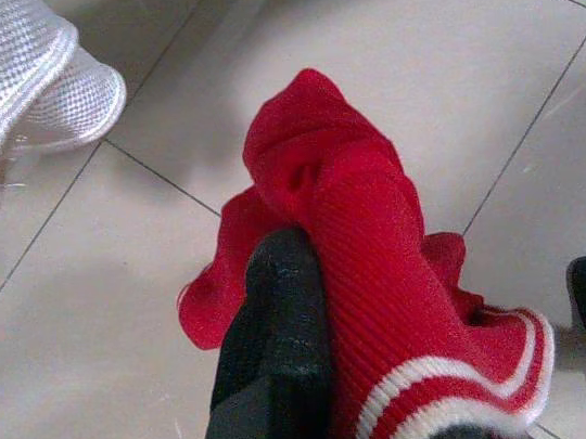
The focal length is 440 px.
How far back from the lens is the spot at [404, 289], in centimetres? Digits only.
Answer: 6.3
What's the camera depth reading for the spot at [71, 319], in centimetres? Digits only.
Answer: 72.4
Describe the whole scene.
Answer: A piece of ribbed fabric with striped trim is bunched up in the middle of the view, with a dark gripper finger in front of it. Behind it is a pale tiled surface with thin dark joint lines. Something with a mesh-like texture pokes in at one corner.
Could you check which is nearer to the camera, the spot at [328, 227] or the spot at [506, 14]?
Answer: spot at [328, 227]
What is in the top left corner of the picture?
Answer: It is a piece of white, mesh-like material with a rounded edge.
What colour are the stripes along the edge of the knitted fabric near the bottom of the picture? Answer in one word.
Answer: White
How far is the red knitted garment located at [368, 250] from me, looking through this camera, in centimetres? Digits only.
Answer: 6.8
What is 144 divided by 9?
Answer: 16
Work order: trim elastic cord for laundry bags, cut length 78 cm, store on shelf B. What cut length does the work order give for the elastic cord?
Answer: 78 cm
